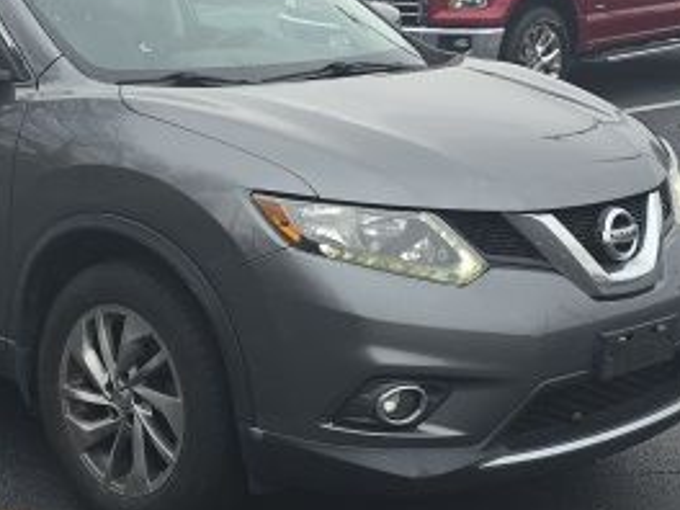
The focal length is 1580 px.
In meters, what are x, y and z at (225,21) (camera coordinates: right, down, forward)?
(-0.38, -0.77, 5.18)

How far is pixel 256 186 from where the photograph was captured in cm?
405

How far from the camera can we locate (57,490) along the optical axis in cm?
480

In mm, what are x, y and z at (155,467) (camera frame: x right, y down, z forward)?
(-514, 592, 4426)

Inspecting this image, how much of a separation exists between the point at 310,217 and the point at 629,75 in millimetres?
11556

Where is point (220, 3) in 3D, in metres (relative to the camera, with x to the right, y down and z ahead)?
(-0.40, -0.84, 5.27)

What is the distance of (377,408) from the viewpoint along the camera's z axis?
3993 mm

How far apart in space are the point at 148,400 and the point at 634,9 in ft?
30.8

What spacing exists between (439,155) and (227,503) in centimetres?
110

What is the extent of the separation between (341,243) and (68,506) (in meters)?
1.31

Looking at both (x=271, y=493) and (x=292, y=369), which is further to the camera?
(x=271, y=493)

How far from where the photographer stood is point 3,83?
462 cm

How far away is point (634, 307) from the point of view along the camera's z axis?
4.30 meters

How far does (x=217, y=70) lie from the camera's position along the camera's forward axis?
15.7 ft

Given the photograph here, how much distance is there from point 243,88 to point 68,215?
0.64 metres

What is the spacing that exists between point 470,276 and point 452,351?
8.0 inches

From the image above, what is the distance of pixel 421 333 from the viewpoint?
3952mm

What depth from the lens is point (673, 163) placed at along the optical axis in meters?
4.92

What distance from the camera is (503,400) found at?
4.03m
